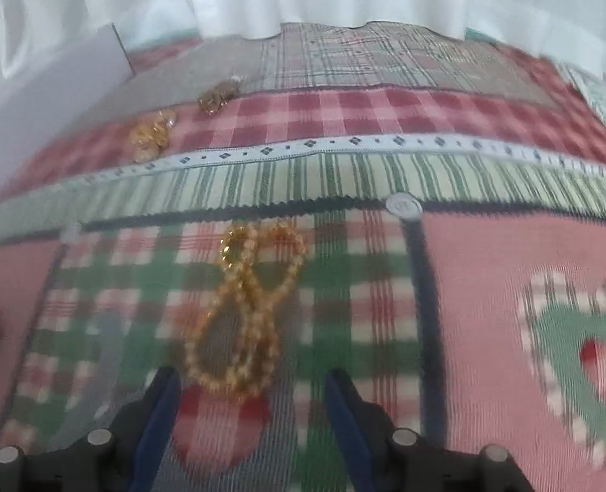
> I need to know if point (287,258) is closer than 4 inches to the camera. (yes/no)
No
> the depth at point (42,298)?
7.0 inches
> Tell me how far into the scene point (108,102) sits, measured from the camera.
14.3 inches
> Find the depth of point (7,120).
10.3 inches
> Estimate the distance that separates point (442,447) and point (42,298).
10.3 inches
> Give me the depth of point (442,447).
4.5 inches
